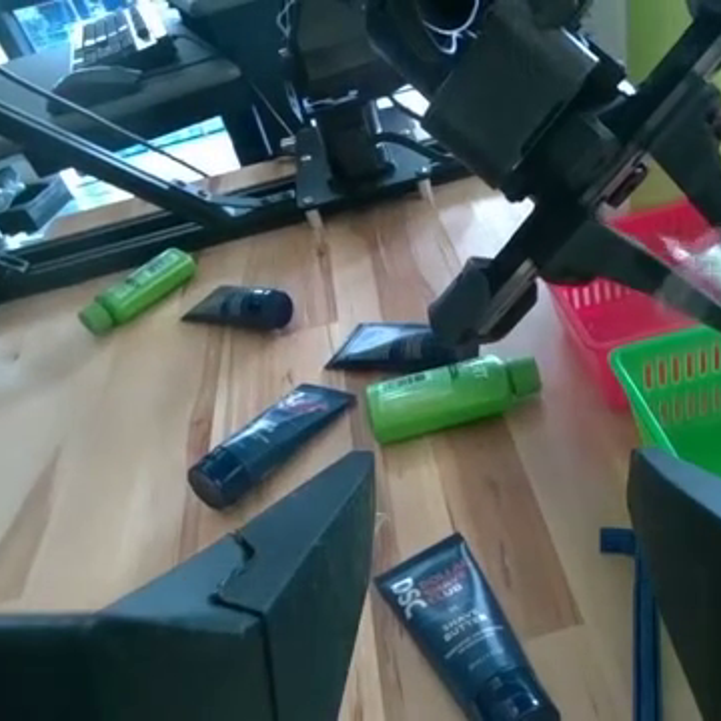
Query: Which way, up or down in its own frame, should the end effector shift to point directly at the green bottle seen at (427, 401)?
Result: Down.
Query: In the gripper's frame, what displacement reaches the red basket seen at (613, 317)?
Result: Right 9.0 cm, then down 6.2 cm, then forward 29.7 cm.
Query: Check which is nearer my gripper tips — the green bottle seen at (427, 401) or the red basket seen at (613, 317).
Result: The green bottle.
